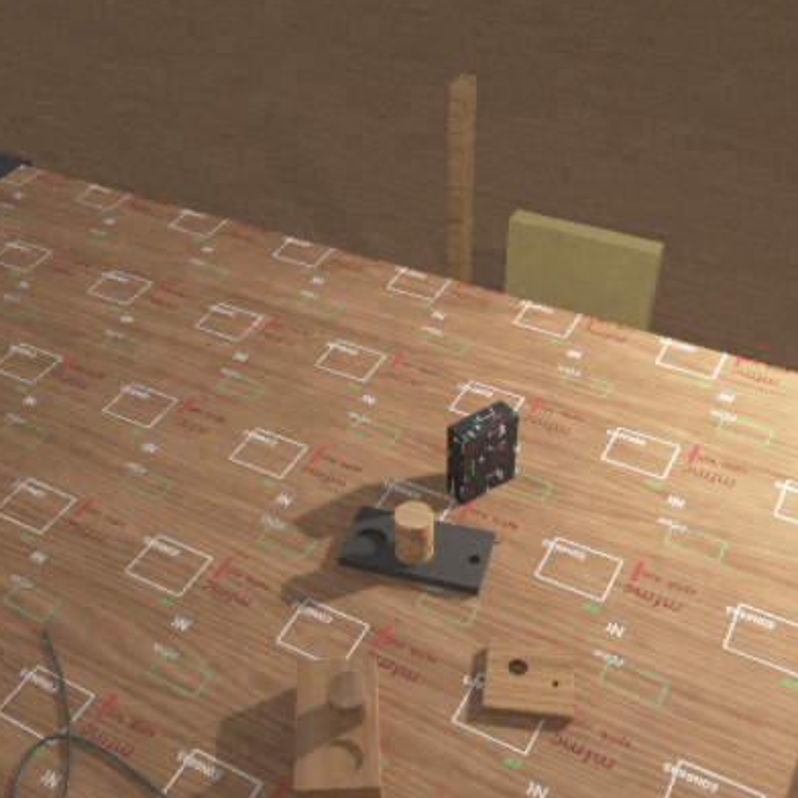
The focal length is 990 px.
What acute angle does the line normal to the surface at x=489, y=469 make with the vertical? 90 deg
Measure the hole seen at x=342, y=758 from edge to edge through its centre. 3 centimeters
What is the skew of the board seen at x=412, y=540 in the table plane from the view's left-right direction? 17 deg
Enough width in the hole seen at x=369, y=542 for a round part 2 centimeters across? yep
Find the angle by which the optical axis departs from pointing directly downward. 49 deg
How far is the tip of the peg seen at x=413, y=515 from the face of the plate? 5 centimeters
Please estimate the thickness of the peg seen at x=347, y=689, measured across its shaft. 3 centimeters
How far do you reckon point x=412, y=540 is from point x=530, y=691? 16 centimeters
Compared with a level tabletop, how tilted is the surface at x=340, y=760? 0 deg
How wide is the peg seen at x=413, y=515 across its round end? 3 centimeters
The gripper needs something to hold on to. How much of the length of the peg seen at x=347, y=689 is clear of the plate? 3 centimeters
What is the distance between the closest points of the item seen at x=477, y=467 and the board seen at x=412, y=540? 3 centimeters
